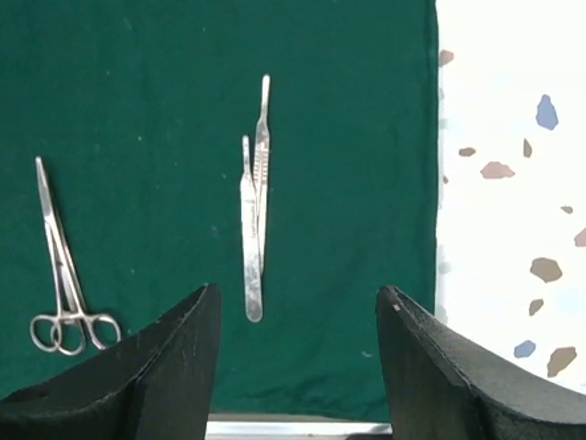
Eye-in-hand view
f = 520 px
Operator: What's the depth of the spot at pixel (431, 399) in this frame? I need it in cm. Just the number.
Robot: 8.7
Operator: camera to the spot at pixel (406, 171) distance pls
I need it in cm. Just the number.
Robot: 32.6
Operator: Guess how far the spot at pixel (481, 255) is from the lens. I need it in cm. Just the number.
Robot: 33.6
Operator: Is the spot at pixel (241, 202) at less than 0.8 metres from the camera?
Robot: yes
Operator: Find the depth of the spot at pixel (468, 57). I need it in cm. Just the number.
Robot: 30.9
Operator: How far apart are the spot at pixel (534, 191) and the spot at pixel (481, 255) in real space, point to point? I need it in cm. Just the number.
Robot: 5.1
